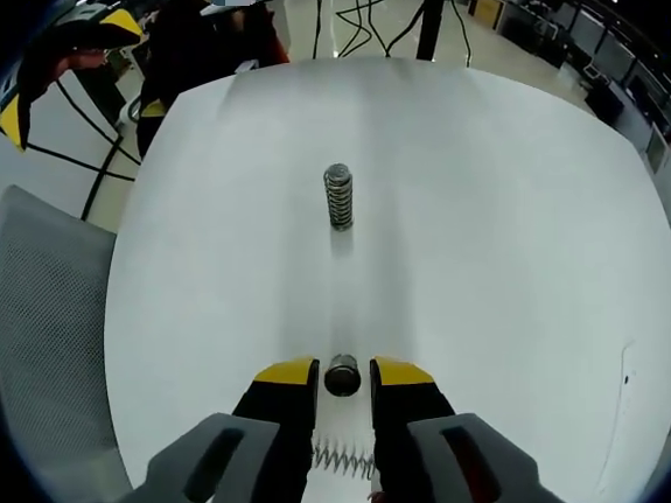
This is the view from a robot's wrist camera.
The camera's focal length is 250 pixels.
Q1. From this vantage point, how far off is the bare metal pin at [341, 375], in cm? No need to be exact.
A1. The bare metal pin at [341, 375] sits about 10 centimeters away.

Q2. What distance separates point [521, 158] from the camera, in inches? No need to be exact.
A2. The depth is 8 inches.

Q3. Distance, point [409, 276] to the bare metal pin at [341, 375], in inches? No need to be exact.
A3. Just about 3 inches.

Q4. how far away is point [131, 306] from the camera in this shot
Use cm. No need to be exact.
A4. It's about 16 centimeters away.

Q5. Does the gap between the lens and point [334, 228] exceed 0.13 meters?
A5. yes

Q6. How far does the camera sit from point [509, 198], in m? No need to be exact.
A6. Roughly 0.18 meters.

